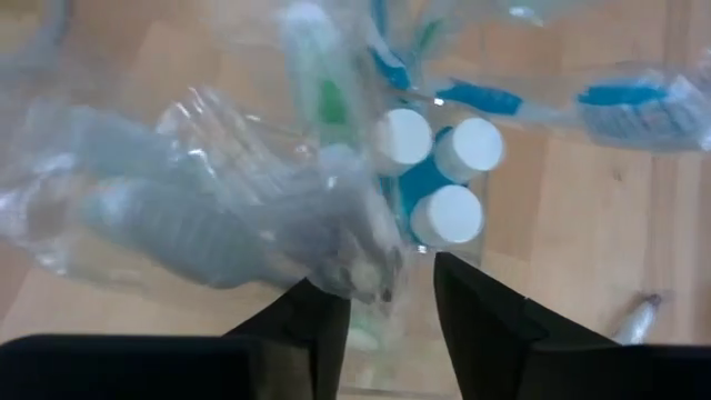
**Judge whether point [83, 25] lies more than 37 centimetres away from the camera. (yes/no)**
No

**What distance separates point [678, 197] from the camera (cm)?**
About 28.7 centimetres from the camera.

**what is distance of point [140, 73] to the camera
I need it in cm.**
It's 21.5 centimetres away.

